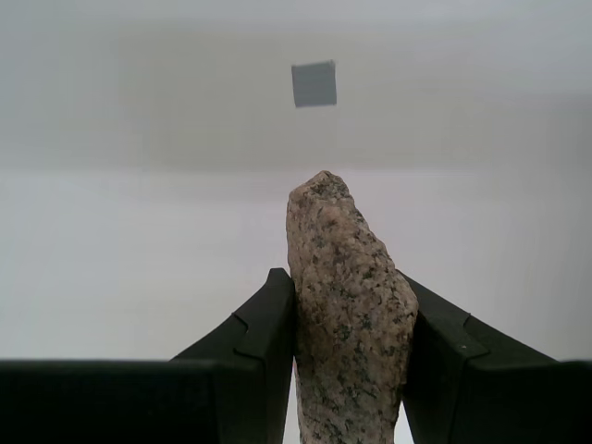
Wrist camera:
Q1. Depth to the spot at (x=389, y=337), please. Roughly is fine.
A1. about 3 inches

